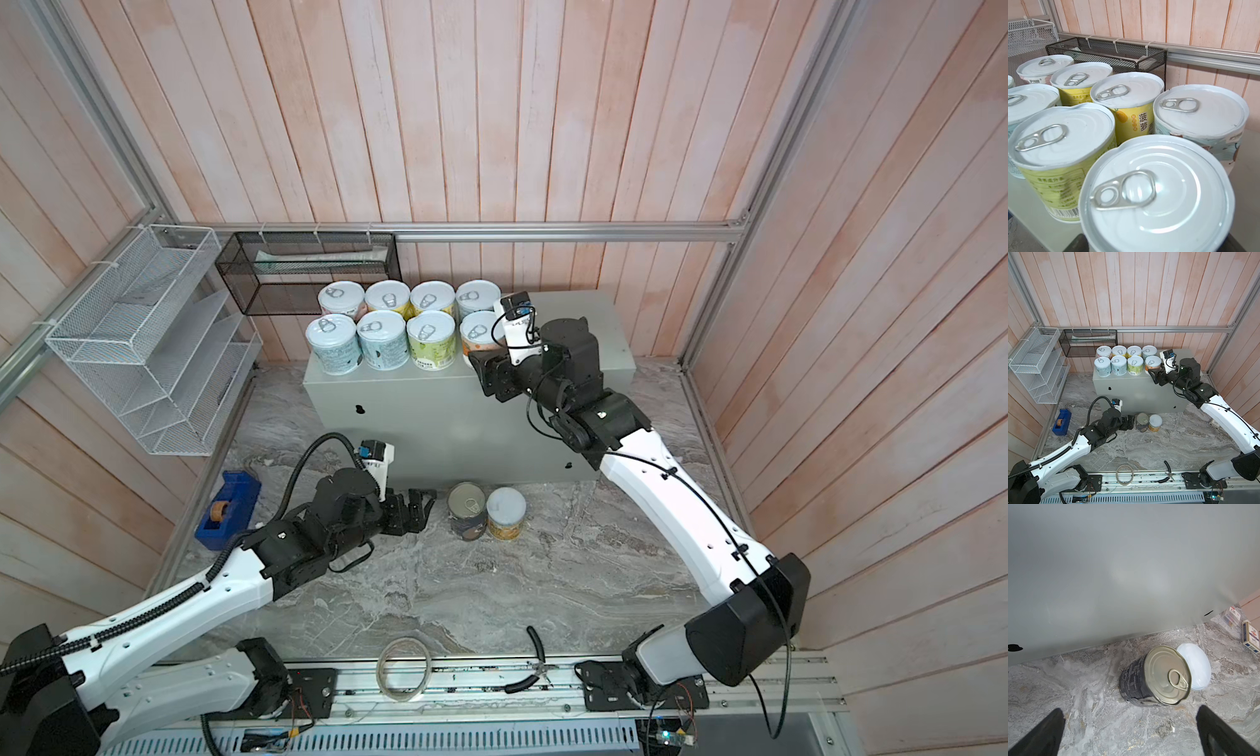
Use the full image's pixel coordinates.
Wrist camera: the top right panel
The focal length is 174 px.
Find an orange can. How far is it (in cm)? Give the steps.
Location: (1154, 206)
Opposite edges: (1082, 186), (1219, 247)
Span in the image = sqrt((1219 - 1082)^2 + (247 - 186)^2) = 150 px
Actual span ≈ 6.7 cm
Depth = focal length * actual span / span in the image = 174 * 6.7 / 150 = 7.8 cm
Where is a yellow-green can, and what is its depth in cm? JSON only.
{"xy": [1063, 158], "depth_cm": 10.9}
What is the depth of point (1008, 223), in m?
0.520
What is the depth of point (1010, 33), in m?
0.461
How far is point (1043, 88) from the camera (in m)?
0.193
